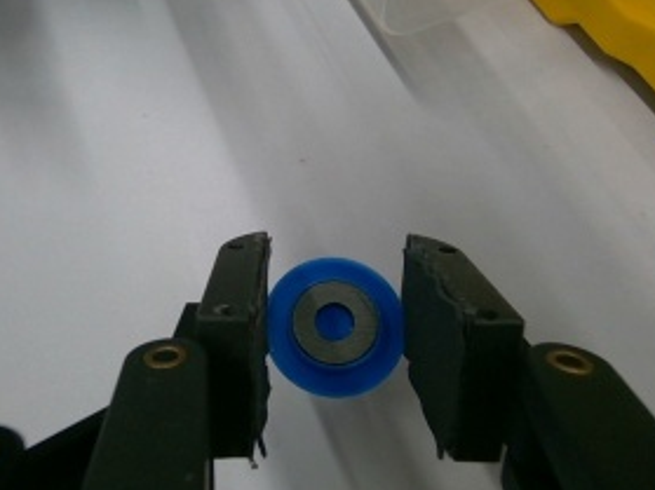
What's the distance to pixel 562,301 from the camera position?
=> The depth is 0.150 metres.
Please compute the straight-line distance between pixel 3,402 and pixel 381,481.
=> roughly 0.102 metres
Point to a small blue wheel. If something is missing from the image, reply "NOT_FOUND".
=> 334,329
